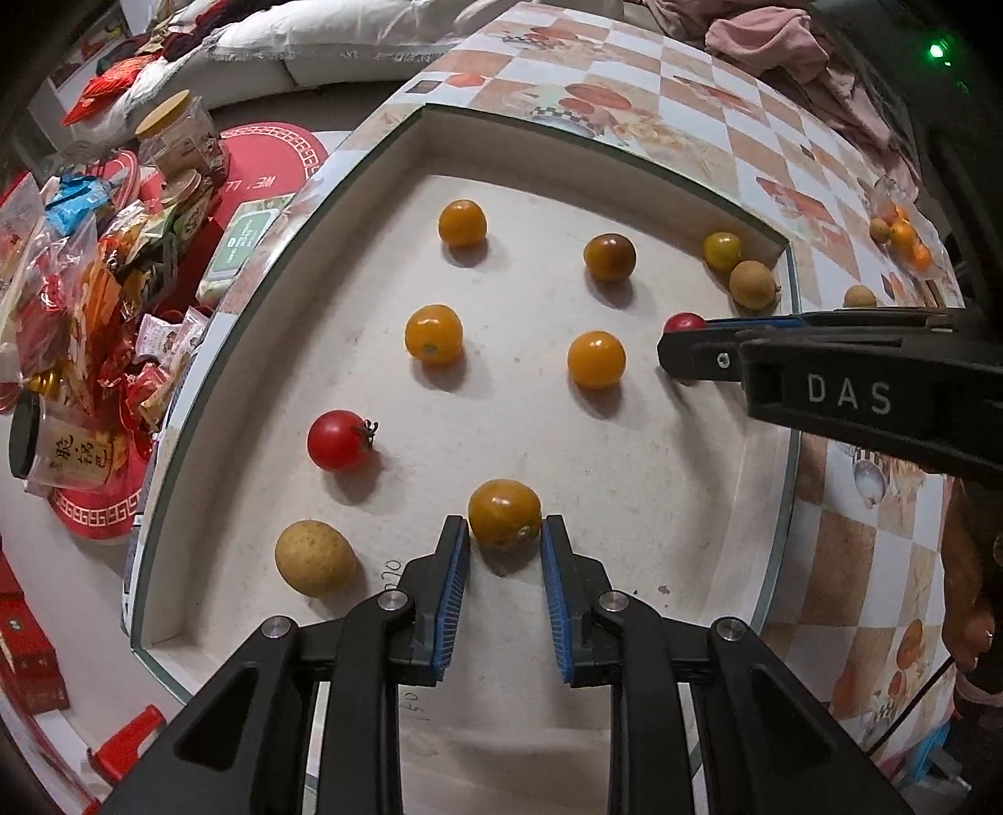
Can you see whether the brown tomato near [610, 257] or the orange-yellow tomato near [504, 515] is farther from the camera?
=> The brown tomato.
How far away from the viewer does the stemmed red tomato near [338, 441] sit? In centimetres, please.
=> ~11.5 centimetres.
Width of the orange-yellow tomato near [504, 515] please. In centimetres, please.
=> ~2.3 centimetres.
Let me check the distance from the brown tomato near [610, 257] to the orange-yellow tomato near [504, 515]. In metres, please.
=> ~0.110 metres.
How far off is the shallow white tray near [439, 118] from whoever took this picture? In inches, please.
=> ~6.1 inches.
